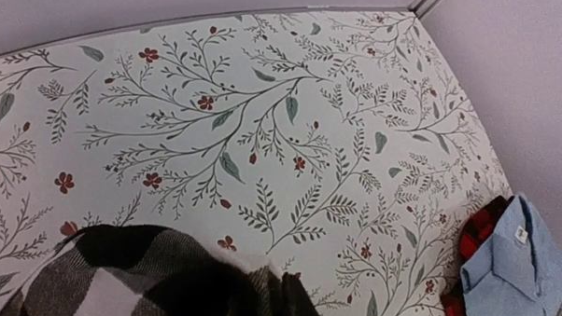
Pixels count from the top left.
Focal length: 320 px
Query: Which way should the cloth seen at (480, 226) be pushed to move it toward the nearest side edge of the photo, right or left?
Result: right
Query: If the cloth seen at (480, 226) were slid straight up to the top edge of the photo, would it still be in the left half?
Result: no
